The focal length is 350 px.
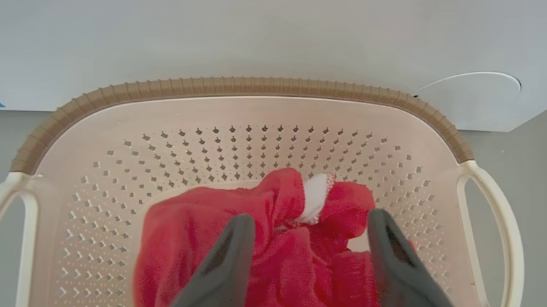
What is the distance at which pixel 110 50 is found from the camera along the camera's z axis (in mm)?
252

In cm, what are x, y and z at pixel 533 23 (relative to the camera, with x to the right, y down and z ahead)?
(17.7, -9.0, 21.6)

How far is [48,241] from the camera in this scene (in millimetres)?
216

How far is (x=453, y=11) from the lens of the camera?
0.683 ft

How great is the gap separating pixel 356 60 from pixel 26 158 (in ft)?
0.712

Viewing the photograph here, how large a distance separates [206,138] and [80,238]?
0.108 meters

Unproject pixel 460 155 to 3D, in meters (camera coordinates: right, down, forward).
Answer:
(0.128, 0.001, 0.226)

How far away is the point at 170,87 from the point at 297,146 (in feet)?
0.382

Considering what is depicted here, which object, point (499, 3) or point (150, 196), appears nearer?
point (499, 3)

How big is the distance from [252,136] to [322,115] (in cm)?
6.0

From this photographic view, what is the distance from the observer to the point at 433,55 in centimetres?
25.2

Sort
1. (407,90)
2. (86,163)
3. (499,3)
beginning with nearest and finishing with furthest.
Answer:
(499,3), (86,163), (407,90)

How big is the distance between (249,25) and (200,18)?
0.097 ft

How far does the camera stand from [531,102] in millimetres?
326

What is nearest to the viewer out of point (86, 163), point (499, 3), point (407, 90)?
point (499, 3)

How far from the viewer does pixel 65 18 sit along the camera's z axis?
0.222 m

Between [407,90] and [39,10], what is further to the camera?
[407,90]

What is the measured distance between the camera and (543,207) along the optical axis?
1.169 feet

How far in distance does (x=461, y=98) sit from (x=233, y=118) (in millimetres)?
219

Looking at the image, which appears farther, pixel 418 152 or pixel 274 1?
pixel 418 152

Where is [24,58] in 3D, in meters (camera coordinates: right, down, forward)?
(-0.172, -0.066, 0.261)

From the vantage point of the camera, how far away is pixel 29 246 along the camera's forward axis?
0.668 ft

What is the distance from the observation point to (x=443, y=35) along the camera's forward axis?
0.231 m
